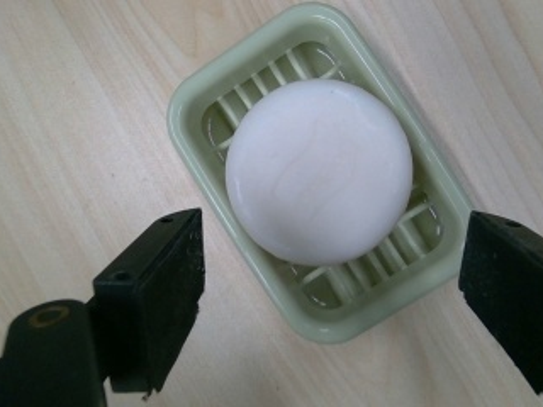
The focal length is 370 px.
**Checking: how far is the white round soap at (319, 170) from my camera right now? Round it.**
around 0.12 m

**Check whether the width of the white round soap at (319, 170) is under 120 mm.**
yes

